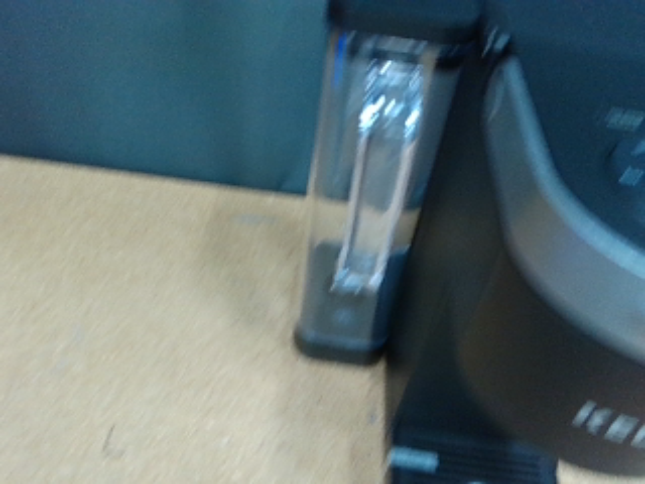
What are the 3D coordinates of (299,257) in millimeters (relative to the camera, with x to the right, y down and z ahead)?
(-32, 15, 591)

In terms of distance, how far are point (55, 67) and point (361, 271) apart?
0.397 metres

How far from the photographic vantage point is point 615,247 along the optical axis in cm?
18.9

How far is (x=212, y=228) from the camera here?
60.4cm

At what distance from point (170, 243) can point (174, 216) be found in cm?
3.6

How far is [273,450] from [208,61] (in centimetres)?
34.9

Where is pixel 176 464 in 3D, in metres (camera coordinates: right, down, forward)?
(-0.109, 0.155, 0.433)

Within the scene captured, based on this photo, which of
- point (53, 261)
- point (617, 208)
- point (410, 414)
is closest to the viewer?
point (617, 208)

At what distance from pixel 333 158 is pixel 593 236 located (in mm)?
195

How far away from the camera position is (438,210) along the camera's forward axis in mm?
362

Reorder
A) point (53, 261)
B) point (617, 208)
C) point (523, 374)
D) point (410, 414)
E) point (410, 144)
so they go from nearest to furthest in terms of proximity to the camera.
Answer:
point (617, 208)
point (523, 374)
point (410, 144)
point (410, 414)
point (53, 261)

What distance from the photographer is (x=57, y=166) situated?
640 millimetres

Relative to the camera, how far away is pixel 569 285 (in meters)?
0.206

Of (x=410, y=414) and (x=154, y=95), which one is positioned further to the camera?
(x=154, y=95)

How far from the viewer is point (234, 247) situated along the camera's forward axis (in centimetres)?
59.0

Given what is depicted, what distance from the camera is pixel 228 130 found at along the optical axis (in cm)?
62.1

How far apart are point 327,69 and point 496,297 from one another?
15.6cm

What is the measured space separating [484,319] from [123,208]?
447 mm

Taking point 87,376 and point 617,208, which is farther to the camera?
point 87,376

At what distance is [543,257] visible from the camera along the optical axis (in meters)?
0.212

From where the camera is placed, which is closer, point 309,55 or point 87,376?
point 87,376

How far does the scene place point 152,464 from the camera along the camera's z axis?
1.413 feet

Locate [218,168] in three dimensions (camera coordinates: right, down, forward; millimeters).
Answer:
(-120, -77, 650)
